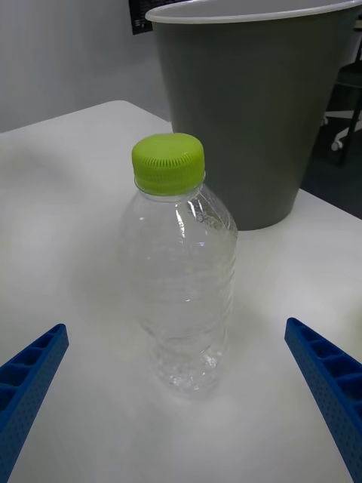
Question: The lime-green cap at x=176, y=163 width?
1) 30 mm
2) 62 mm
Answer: 1)

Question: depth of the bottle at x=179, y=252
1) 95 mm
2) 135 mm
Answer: 2)

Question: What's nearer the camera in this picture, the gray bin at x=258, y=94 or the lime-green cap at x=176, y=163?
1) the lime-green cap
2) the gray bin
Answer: 1)

